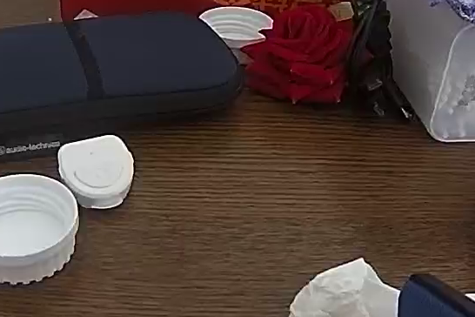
Prompt: Would turning the camera right swing it away from or toward the white cap at column 18, row 230?
Response: away from

Prompt: If the robot turns its camera a little to the right, does the small white case at column 97, row 171 move toward the middle of the view?
Response: no

